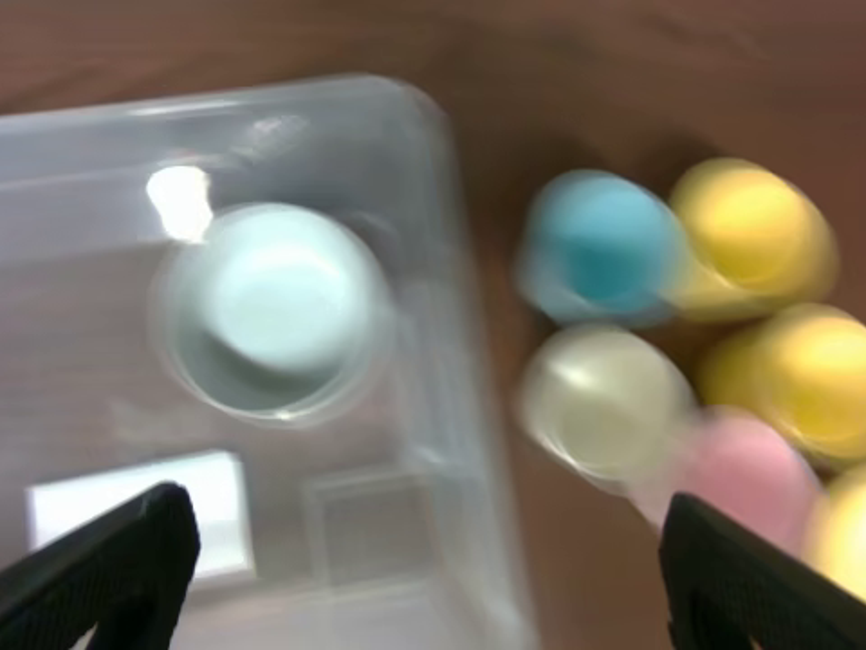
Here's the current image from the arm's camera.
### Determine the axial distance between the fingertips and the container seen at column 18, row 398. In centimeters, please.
23.6

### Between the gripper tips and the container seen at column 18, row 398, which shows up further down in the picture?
the gripper tips

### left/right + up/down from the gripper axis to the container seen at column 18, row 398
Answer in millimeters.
252 left; 122 down

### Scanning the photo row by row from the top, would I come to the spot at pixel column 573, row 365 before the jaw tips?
yes

